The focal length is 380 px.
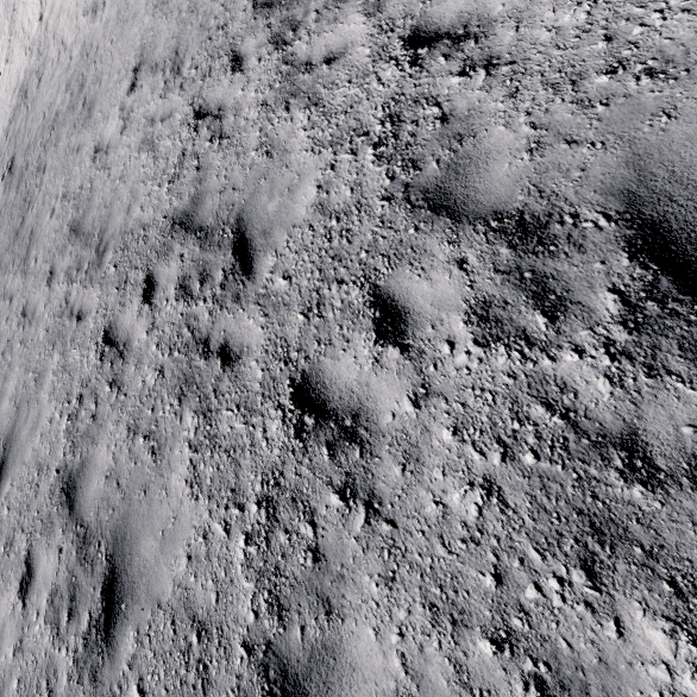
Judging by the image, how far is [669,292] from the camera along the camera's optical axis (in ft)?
7.78

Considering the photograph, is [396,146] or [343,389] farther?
[396,146]

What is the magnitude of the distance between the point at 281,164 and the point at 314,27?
7.45 feet

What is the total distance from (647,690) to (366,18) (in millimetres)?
6628

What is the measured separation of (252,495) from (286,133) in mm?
4489

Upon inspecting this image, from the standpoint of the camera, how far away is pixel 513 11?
11.8 ft

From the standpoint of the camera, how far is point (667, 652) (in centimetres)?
196

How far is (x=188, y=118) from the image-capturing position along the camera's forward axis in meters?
6.64

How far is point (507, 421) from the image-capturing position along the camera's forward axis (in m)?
2.62

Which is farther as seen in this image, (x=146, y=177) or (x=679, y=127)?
(x=146, y=177)

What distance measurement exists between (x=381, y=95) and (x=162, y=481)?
4981 millimetres

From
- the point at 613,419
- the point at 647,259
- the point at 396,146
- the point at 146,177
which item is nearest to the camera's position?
the point at 613,419

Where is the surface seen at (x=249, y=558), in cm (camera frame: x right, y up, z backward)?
(-87, -182, -335)

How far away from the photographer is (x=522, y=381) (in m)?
2.64

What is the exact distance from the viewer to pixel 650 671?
1.97 m

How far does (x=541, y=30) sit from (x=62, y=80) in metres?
15.7

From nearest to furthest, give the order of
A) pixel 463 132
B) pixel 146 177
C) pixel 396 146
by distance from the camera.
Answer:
pixel 463 132 < pixel 396 146 < pixel 146 177

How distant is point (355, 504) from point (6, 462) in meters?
6.75

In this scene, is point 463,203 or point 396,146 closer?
point 463,203

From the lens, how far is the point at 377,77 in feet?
14.3

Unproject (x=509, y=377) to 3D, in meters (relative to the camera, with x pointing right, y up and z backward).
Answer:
(1.12, -0.20, -2.69)

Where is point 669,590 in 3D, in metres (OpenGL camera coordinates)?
(1.62, -1.22, -2.01)

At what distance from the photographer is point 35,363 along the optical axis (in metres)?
7.00
